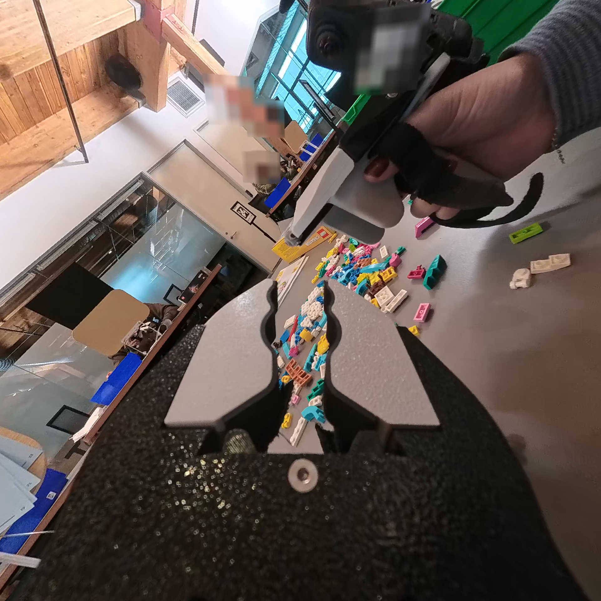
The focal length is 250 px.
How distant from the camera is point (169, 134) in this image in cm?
396.8

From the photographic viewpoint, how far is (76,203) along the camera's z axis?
3209 millimetres

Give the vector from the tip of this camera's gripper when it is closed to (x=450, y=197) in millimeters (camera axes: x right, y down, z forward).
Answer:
(92, -54, 11)

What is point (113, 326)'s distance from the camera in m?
1.432

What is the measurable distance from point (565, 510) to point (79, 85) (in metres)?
5.073

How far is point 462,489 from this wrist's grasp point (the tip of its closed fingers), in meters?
0.109

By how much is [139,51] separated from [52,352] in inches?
153.02

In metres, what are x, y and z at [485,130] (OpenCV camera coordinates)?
(0.113, -0.104, 0.154)

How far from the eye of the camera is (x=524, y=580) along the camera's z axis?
3.8 cm

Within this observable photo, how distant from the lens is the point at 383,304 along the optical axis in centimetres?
24.2

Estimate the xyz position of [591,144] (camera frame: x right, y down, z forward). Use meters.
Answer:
(0.206, -0.110, 0.178)

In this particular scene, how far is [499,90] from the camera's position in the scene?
5.63 inches

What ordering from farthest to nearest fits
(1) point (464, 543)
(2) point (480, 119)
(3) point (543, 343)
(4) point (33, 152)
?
(4) point (33, 152) > (2) point (480, 119) > (3) point (543, 343) > (1) point (464, 543)

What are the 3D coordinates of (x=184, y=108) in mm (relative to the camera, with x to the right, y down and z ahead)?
(-1891, -3145, 4123)

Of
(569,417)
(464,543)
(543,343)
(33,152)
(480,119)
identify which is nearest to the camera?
(464,543)

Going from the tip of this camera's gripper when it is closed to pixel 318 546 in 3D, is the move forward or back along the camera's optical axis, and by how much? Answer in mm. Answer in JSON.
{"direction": "back", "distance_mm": 103}

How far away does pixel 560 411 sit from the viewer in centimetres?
10.9

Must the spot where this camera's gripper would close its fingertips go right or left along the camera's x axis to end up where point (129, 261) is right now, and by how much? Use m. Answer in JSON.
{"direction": "left", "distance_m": 2.371}

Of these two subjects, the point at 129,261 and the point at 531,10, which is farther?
the point at 129,261

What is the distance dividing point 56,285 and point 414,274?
65.19 inches

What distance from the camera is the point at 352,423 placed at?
0.229 feet

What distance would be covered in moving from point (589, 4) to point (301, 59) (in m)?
5.949

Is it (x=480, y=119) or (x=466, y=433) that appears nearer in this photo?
(x=466, y=433)

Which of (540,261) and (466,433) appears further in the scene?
(540,261)

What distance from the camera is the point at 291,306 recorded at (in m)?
0.458

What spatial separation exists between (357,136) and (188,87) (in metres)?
5.655

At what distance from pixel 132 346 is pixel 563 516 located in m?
1.805
